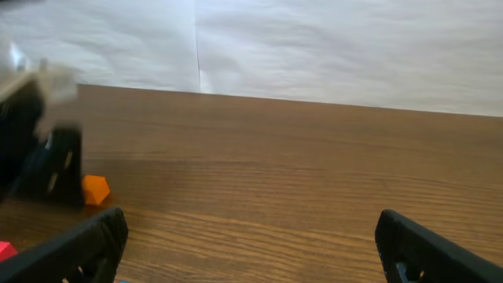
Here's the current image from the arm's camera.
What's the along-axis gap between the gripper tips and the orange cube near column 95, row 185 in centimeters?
Around 18.6 centimeters

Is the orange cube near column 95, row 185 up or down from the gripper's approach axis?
Down

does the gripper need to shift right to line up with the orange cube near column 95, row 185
No

